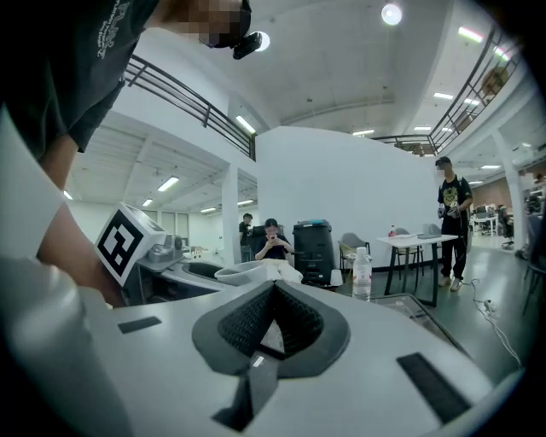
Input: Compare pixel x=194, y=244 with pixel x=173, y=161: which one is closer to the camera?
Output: pixel x=173, y=161
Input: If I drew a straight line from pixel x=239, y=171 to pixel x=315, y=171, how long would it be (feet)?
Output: 5.4
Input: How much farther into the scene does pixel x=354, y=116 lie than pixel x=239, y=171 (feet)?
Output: 6.0
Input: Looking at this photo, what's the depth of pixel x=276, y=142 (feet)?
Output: 9.7
